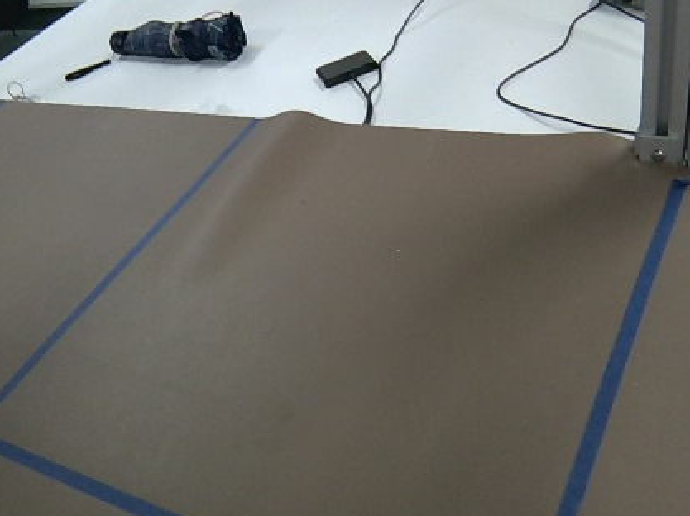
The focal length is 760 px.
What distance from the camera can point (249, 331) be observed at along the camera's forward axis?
18.33 inches

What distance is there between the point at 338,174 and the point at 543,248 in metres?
0.147

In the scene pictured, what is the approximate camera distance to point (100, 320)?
497 mm

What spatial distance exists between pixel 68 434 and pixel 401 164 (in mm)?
271

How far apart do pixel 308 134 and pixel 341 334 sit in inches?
6.46

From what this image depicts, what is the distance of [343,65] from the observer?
2.986 ft

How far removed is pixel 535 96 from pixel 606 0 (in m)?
0.162

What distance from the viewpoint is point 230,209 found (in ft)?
1.713

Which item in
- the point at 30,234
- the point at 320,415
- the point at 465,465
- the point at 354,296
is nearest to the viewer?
the point at 465,465

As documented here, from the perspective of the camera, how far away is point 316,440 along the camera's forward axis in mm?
418

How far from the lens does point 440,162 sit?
0.500 metres

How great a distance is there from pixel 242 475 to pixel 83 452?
104mm

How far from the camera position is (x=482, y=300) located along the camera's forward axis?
0.440m

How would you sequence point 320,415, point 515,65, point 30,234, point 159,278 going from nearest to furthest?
point 320,415 → point 159,278 → point 30,234 → point 515,65

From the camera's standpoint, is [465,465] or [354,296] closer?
[465,465]

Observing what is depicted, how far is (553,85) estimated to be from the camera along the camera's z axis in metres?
0.822

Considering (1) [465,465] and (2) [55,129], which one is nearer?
(1) [465,465]

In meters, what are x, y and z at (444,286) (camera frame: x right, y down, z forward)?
(0.058, 0.017, 0.450)

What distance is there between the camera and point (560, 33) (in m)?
0.868

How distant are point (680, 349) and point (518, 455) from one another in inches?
3.96

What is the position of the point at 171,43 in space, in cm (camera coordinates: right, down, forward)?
(-21.7, -26.7, 95.6)

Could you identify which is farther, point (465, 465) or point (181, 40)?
point (181, 40)

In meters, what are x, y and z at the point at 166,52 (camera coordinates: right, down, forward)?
(-0.224, -0.258, 0.959)
